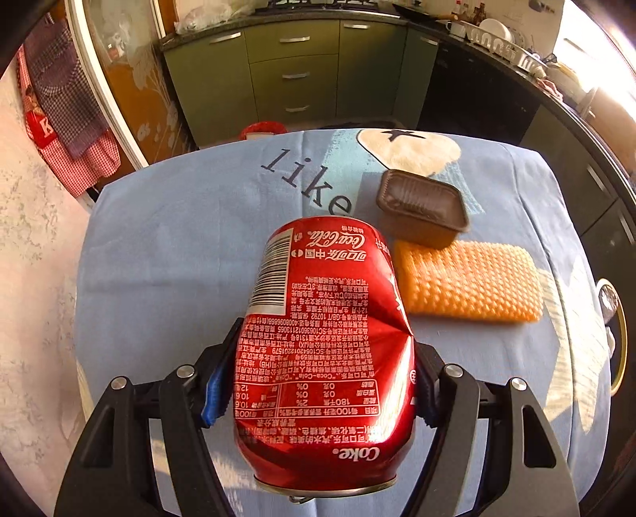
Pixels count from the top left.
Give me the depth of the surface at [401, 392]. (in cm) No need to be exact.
7 centimeters
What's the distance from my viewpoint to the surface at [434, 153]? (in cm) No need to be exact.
21 centimeters
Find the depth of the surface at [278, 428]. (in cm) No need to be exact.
6 centimeters
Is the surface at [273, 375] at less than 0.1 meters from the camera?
Yes
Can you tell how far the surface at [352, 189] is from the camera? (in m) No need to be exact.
0.20 meters
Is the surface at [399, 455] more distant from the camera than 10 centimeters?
No
